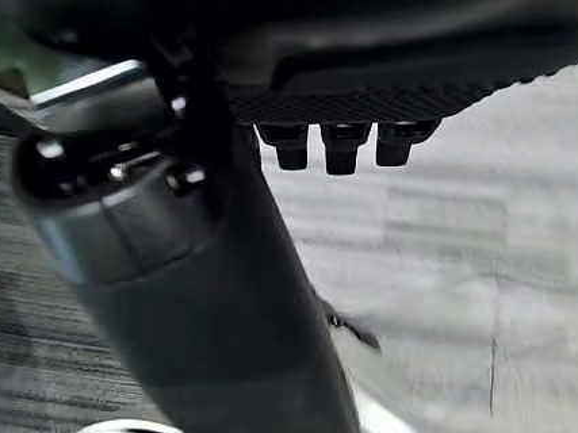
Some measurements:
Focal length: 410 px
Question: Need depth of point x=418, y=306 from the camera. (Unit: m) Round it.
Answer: 0.61m.

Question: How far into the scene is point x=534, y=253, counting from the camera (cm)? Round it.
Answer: 61cm.

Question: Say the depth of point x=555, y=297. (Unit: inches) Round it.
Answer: 23in.

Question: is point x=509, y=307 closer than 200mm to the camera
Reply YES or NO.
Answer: NO.

